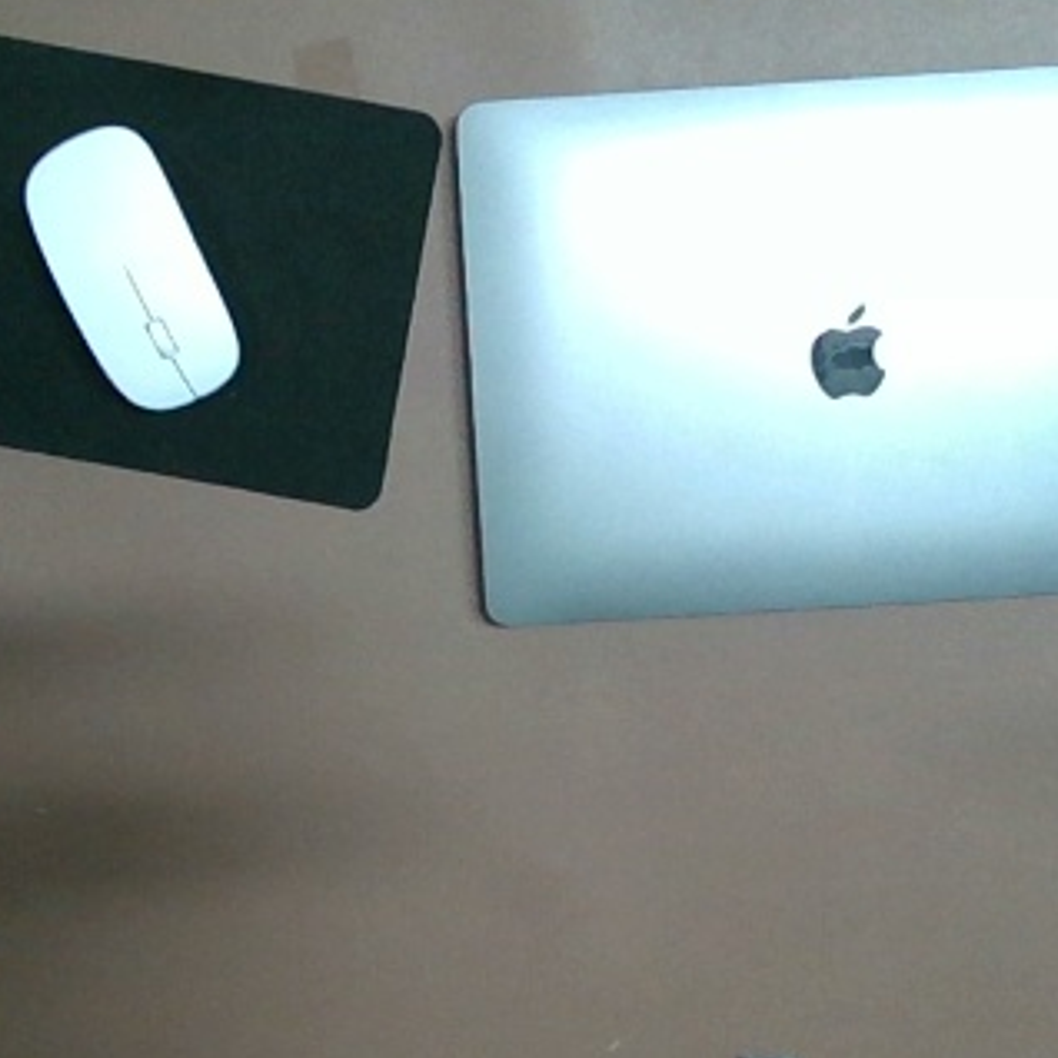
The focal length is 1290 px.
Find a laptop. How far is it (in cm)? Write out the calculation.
Location: (820, 344)
Edges: (838, 80), (871, 604)
Size in the image = √((871 − 838)² + (604 − 80)²) = 525 px
True size ≈ 21.2 cm
Depth = focal length × true size / size in the image = 1290 × 21.2 / 525 = 52.1 cm
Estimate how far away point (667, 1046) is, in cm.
58.7
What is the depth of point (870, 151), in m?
0.51
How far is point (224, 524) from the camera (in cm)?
54.6
